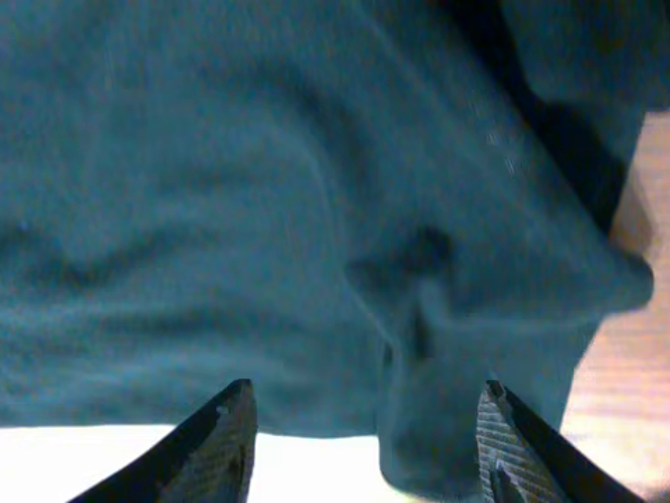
### how much further does the gripper need to advance to be level with the garment at (268,194)
Give it in cm. Answer in JSON.
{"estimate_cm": 7.4}

### So is the garment at (268,194) left of the fingers, or right of them? Answer in JSON.
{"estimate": "left"}

